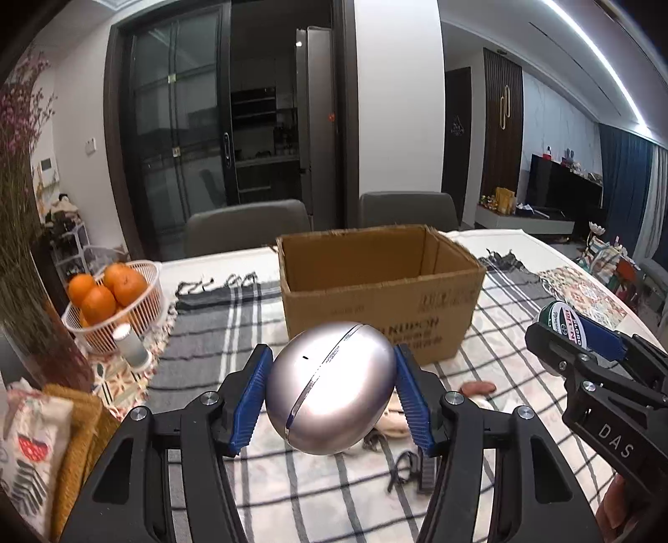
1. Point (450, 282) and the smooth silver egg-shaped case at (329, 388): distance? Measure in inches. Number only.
8.2
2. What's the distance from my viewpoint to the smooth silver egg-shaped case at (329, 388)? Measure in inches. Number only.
3.3
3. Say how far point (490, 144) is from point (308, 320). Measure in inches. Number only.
118.9
